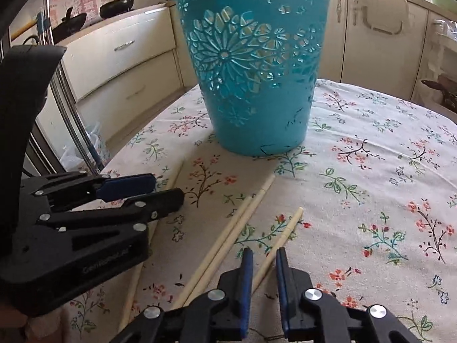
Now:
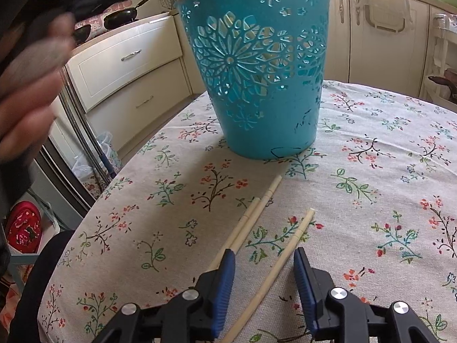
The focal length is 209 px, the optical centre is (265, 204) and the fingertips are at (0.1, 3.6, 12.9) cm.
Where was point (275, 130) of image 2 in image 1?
[266, 127]
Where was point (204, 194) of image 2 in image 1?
[192, 189]
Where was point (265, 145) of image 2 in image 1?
[255, 142]
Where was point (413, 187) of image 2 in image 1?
[402, 189]
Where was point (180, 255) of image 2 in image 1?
[167, 251]
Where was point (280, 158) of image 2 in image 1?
[270, 155]
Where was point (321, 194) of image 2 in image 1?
[310, 193]
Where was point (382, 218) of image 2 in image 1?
[370, 219]
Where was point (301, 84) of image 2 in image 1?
[294, 83]
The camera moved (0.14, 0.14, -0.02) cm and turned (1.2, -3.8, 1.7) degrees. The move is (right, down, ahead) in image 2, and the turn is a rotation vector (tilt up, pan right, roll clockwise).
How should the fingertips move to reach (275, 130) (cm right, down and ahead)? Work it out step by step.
In image 1: (266, 127)
Lens distortion: small
Without the rotation = (266, 127) rotated by (-1.2, 3.8, -1.7) degrees = (278, 132)
Shift in x = 278 - 275 = 3 px, too small to triangulate
Depth ≈ 16.6 cm
Right of the camera ≈ 0.9 cm
Down from the camera ≈ -6.2 cm
From the fingertips = (right, down, depth) - fingertips = (0.9, -6.2, 16.6) - (0.1, 3.6, 12.9) = (0.8, -9.8, 3.7) cm
Would the fingertips close on that exact spot? no
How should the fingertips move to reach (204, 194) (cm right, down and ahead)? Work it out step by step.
In image 1: (192, 189)
Lens distortion: small
Without the rotation = (192, 189) rotated by (-1.2, 3.8, -1.7) degrees = (207, 196)
Shift in x = 207 - 204 = 3 px, too small to triangulate
Depth ≈ 17.3 cm
Right of the camera = (x - centre x) × depth / focal length = (204 - 265) × 17.3 / 209 = -5.0 cm
Down from the camera = (y - centre y) × depth / focal length = (194 - 204) × 17.3 / 209 = -0.8 cm
From the fingertips = (right, down, depth) - fingertips = (-5.0, -0.8, 17.3) - (0.1, 3.6, 12.9) = (-5.1, -4.4, 4.4) cm
Would the fingertips close on that exact spot? no
